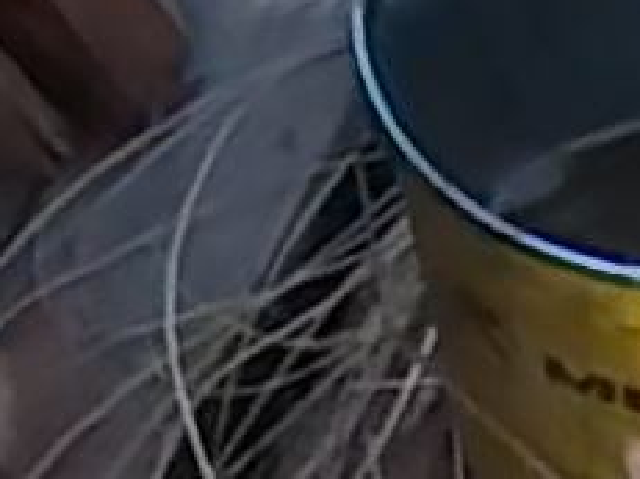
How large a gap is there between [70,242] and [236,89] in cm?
14.5

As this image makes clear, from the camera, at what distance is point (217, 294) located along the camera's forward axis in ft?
3.725

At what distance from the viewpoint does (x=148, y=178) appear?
118.4 cm

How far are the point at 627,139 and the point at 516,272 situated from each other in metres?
0.329

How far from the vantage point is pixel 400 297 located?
1.114m

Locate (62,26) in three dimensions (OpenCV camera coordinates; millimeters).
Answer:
(-138, -116, 1072)

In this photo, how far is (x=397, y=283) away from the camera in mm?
1116

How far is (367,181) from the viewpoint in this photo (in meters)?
1.149

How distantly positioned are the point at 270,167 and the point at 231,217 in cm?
3.9

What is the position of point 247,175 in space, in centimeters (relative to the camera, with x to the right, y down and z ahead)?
(-4.2, -3.8, 117.0)

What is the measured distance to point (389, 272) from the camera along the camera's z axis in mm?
1113

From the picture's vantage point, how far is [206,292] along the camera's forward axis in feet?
3.721

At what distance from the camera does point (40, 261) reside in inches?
45.27

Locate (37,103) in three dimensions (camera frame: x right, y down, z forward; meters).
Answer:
(-0.158, -0.077, 1.117)

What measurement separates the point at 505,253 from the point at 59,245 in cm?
46.3

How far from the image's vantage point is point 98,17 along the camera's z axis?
1083mm
